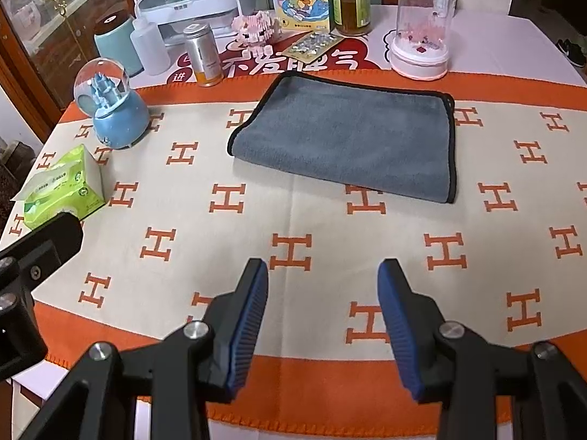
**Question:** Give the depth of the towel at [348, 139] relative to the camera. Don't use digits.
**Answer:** Four hundred thirty-six millimetres.

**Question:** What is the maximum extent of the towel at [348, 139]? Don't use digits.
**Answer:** Two hundred ninety-four millimetres.

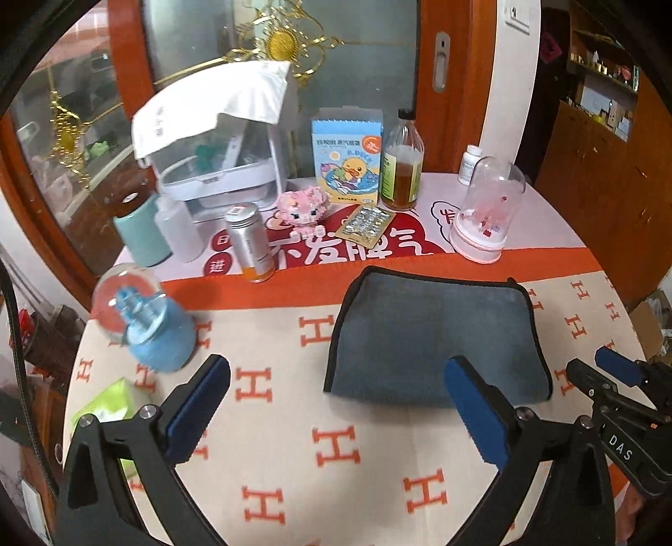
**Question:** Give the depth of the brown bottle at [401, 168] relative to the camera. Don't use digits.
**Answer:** Four hundred eight millimetres.

